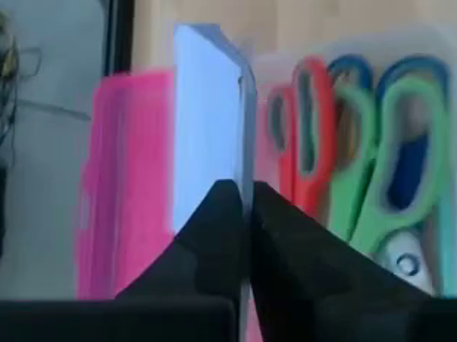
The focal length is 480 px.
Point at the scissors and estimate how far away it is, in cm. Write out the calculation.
Pixel: (388, 185)
Edges: (336, 173), (447, 174)
Size in pixels = √((447 - 336)² + (174 - 173)²) = 111 px
True size ≈ 5.5 cm
Depth = focal length × true size / size in pixels = 480 × 5.5 / 111 = 23.8 cm
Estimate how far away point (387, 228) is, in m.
0.229
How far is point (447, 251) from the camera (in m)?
0.231
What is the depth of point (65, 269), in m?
1.941
